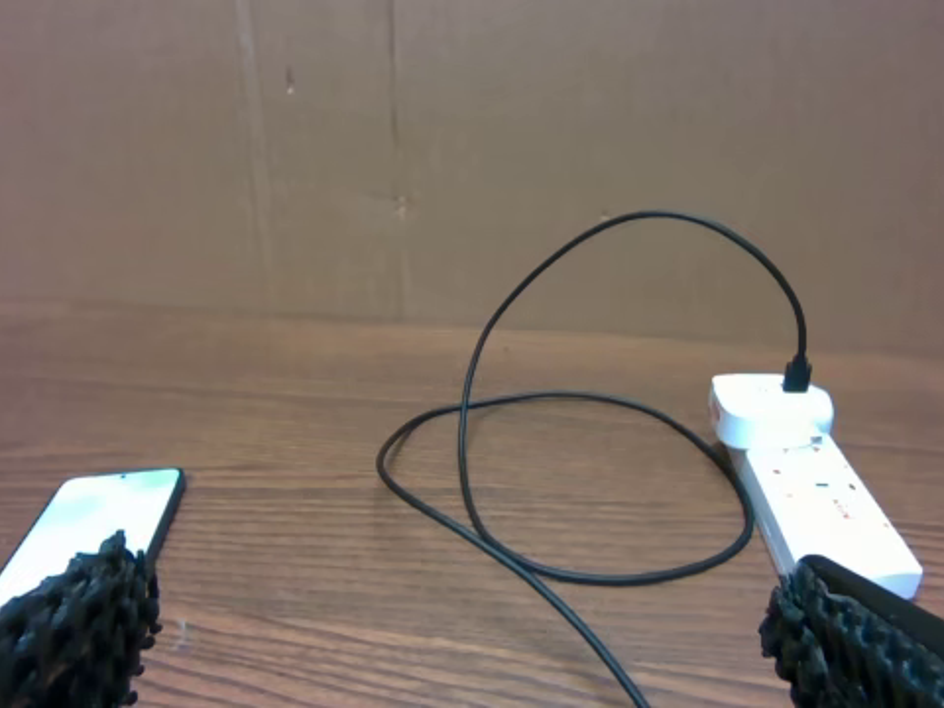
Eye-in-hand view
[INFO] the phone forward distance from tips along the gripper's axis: 24 cm
